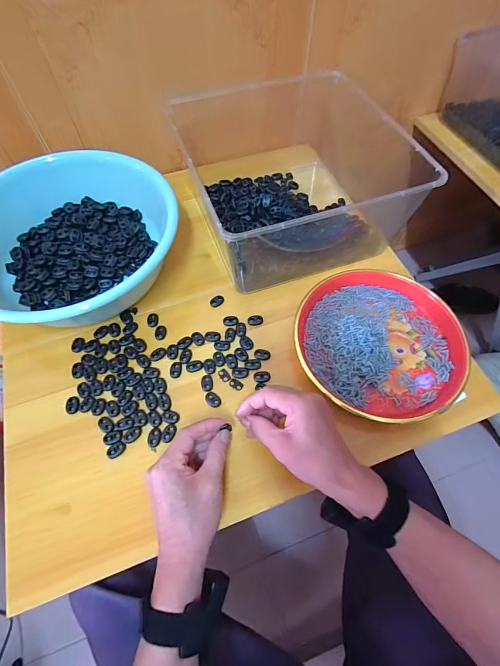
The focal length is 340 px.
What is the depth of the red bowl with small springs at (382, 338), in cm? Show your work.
Opposite edges: (295, 346), (468, 346)
True size ≈ 23.8 cm
Size in the image = 468 - 295 = 173 px
Distance = focal length · true size / size in the image = 340 · 23.8 / 173 = 46.8 cm
